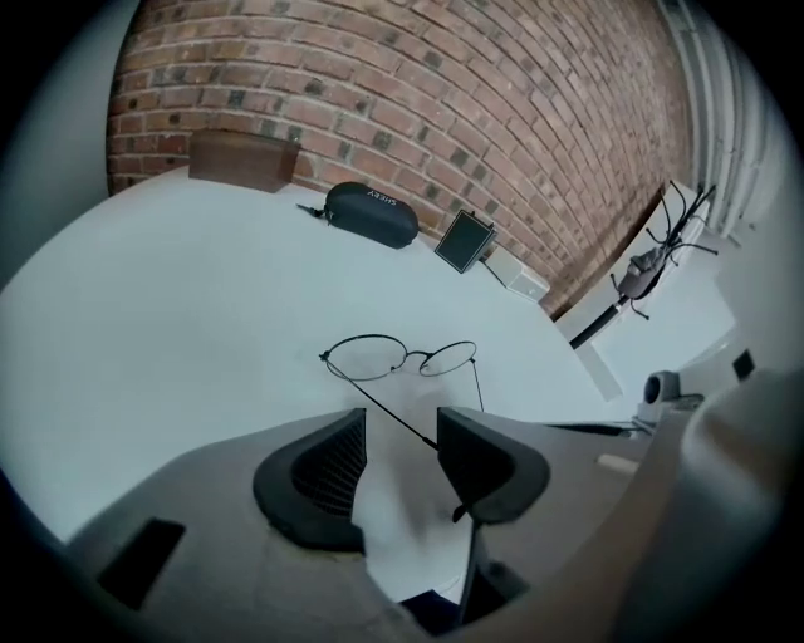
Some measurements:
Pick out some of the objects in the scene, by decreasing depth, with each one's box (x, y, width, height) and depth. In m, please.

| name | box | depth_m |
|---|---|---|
| white box | [485, 246, 65, 57] | 0.534 |
| black wire-frame eyeglasses | [319, 334, 166, 116] | 0.154 |

